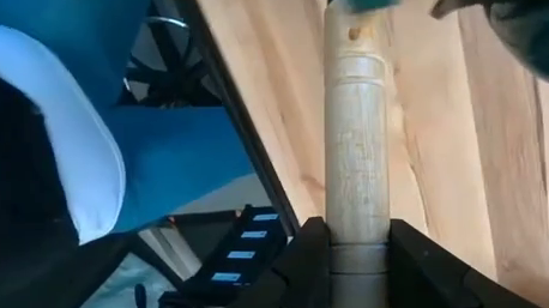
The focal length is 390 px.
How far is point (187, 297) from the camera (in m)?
0.550
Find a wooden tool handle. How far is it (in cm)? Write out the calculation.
Pixel: (356, 32)
Endpoints: (326, 177), (388, 177)
Apparent size = 388 - 326 = 62 px
Real size ≈ 1.6 cm
Distance from the camera = focal length × real size / apparent size = 390 × 1.6 / 62 = 10.1 cm
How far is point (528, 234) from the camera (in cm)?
33.0
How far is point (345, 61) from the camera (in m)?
0.101
